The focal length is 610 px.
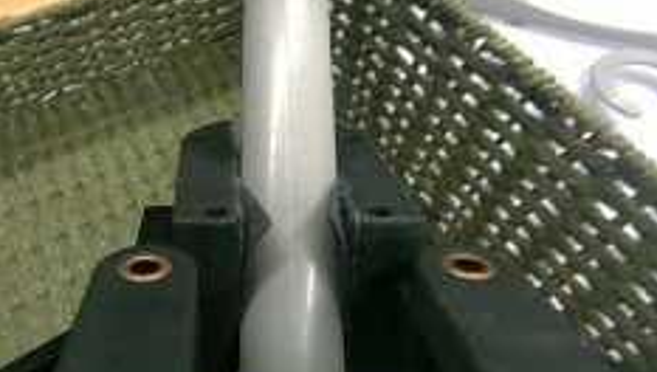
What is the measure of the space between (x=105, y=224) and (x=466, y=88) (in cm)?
17.8

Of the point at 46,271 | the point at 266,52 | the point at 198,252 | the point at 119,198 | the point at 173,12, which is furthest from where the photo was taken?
the point at 173,12

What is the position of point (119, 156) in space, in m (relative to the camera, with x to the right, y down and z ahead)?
(-0.113, -0.016, 0.319)

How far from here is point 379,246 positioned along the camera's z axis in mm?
87

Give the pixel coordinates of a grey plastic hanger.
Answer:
(286, 116)

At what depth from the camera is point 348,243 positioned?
3.56 inches

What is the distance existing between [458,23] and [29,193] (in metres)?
0.219

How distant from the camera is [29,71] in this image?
309 mm

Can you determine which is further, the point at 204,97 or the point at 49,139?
the point at 204,97

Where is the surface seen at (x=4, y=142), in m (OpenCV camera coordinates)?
(-0.178, -0.024, 0.313)

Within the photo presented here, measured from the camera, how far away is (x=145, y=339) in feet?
0.210

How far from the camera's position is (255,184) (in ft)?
0.325

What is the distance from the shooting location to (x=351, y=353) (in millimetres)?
92

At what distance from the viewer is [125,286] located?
73 mm

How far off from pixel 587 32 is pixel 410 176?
199mm

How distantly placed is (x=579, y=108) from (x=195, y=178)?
0.523 feet

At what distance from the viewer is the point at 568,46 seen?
430 mm

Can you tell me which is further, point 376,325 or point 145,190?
point 145,190
